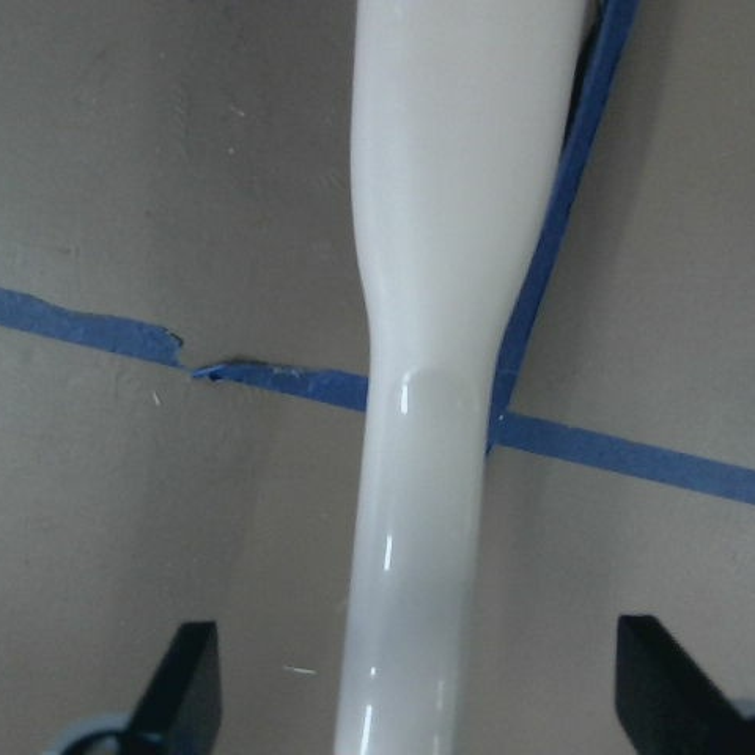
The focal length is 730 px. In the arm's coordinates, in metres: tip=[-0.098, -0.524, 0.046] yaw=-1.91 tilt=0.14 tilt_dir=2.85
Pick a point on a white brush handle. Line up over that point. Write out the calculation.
White brush handle: pixel (460, 79)
Going straight down, the gripper lands at: (415, 645)
Gap right in the picture ≈ 0.006 m
Gap up in the picture ≈ 0.115 m
Picture right, in the arm's axes = (cos(yaw), sin(yaw)) = (cos(-1.91), sin(-1.91)) = (-0.333, -0.943)
Picture up, in the arm's axes = (-sin(yaw), cos(yaw)) = (0.943, -0.333)
Move = gap right * picture right + gap up * picture up = 0.006 * (-0.333, -0.943) + 0.115 * (0.943, -0.333) = (0.106, -0.044) m
Goal = tip + move = (-0.098, -0.524) + (0.106, -0.044) = (0.008, -0.568) m
Length of the move = sqrt(0.106^2 + (-0.044)^2) = 0.115 m
Lined up before the move (within 0.02 m)? 0.115 >= 0.02, so no
